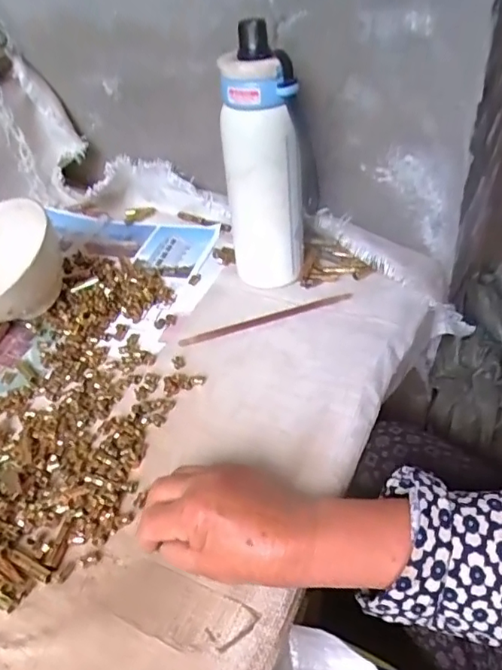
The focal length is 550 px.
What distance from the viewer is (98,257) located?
2.236 feet

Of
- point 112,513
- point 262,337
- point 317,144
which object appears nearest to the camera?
point 112,513

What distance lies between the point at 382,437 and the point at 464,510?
124 mm

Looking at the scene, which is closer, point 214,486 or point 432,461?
point 214,486

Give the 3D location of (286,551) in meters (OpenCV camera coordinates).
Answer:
(0.022, 0.132, 0.333)

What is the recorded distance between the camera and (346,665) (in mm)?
410

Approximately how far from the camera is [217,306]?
608 millimetres

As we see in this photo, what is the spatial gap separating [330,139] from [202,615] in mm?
478

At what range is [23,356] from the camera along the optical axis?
0.582 meters

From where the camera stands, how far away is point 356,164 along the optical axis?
1.981 ft

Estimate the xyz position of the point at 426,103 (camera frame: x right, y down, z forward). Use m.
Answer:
(0.169, -0.223, 0.535)

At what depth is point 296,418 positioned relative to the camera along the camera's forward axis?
471 millimetres

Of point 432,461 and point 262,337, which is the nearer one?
point 432,461

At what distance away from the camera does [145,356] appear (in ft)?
1.814

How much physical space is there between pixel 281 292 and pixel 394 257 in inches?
5.11

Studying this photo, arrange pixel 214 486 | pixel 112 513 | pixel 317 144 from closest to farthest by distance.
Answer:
pixel 214 486, pixel 112 513, pixel 317 144

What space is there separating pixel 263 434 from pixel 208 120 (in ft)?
1.189

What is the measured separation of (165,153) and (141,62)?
0.108m

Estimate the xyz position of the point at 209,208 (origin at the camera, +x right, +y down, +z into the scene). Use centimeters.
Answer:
(-5.0, -15.4, 68.2)

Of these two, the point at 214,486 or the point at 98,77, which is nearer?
the point at 214,486

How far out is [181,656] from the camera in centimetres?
34.3

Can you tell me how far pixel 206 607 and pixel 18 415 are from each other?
0.873ft

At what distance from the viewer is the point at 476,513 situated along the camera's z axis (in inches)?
13.25
